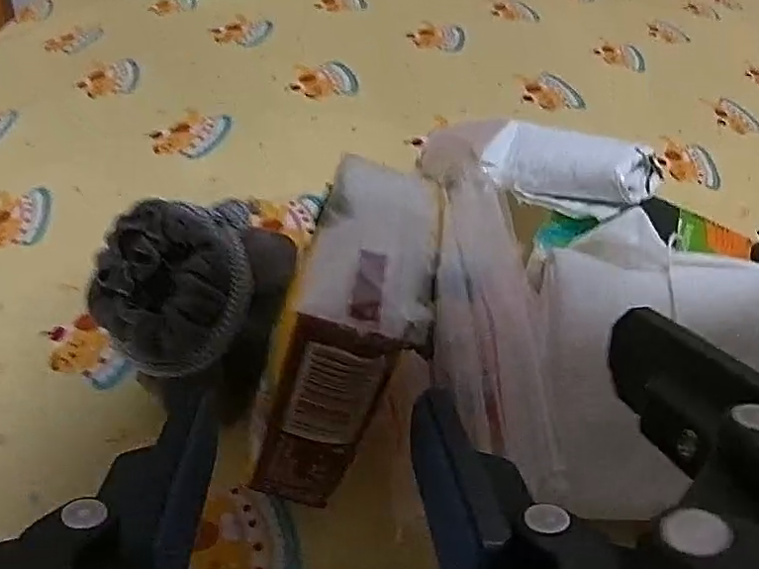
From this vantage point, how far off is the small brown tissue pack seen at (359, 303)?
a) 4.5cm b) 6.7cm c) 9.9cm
c
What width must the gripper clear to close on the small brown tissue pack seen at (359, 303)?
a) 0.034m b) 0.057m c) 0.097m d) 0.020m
d
